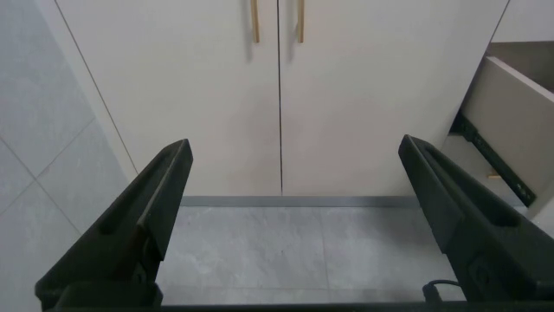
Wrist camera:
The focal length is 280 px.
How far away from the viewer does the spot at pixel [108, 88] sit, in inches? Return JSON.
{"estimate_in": 24.8}

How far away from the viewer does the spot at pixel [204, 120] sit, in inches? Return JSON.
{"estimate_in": 26.9}

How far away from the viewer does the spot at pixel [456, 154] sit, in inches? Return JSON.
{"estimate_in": 28.8}

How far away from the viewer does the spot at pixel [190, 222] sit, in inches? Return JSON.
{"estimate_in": 37.3}

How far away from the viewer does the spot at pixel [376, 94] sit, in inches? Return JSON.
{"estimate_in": 24.6}

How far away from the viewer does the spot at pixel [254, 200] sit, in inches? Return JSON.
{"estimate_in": 38.1}

